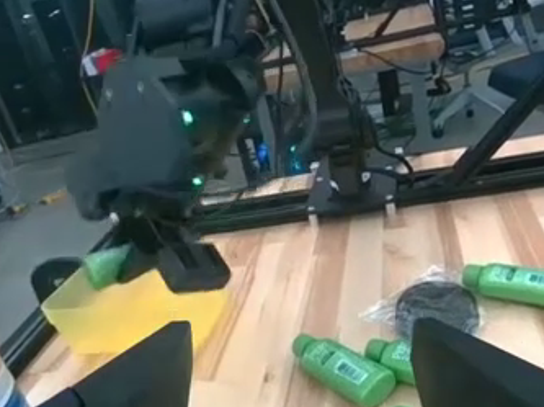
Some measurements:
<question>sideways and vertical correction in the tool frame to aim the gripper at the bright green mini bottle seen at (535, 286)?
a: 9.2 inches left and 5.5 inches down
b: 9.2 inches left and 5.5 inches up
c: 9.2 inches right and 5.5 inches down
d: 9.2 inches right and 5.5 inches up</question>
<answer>c</answer>
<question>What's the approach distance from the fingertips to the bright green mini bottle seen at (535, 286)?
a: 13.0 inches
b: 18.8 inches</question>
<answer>a</answer>
